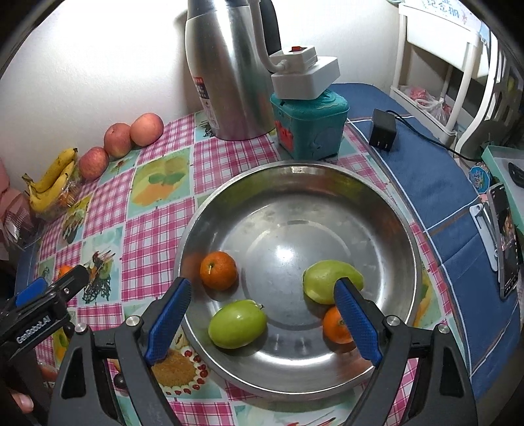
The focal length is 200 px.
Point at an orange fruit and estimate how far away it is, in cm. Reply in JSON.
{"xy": [217, 266], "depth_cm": 17.7}
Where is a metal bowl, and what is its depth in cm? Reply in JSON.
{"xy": [281, 218], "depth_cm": 22.4}
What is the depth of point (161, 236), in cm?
23.6
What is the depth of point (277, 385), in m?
0.123
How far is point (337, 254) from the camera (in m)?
0.195
